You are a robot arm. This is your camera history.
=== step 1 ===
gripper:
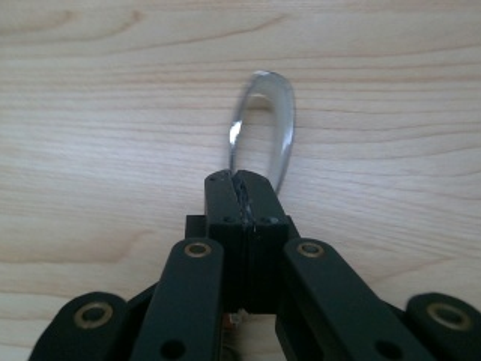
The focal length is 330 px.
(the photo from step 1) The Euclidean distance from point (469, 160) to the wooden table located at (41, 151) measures 17.0 centimeters.
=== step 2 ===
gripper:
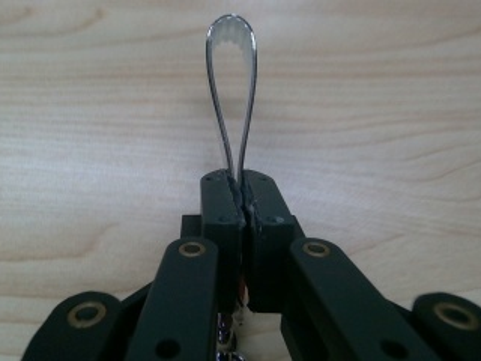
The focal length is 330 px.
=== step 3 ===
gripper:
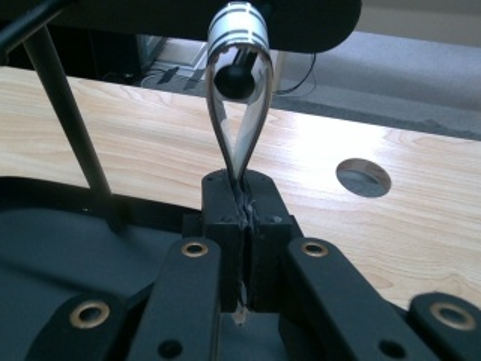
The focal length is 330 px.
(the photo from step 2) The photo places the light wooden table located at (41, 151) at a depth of 12.6 centimeters.
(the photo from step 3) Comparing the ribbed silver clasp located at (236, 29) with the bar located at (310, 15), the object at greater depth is the bar.
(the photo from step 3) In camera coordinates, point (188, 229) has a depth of 9.2 centimeters.
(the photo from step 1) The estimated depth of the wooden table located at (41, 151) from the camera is 13.2 centimeters.
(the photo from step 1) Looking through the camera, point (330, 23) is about 14.1 centimeters away.
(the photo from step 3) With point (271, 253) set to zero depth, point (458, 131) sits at 142.3 centimeters.
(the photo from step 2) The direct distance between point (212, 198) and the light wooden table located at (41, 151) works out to 8.4 centimeters.
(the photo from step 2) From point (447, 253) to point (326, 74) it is 8.5 centimeters.
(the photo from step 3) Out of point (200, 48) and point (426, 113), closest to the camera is point (426, 113).
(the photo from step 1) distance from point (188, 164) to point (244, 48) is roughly 5.5 centimeters
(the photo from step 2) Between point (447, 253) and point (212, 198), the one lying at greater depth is point (447, 253).
